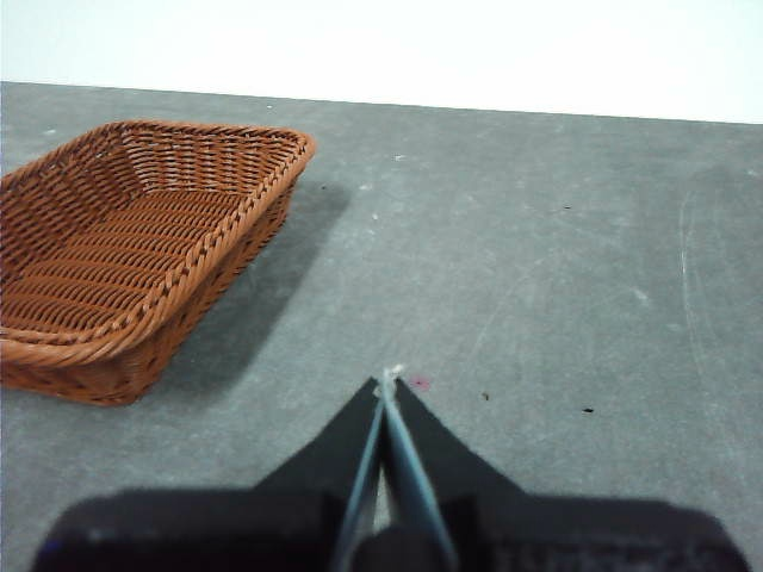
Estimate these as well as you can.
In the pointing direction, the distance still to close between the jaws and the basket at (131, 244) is 27.0 cm.
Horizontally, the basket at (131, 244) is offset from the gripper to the left.
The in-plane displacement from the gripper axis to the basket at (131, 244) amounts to 19.2 cm to the left and 4.5 cm down.
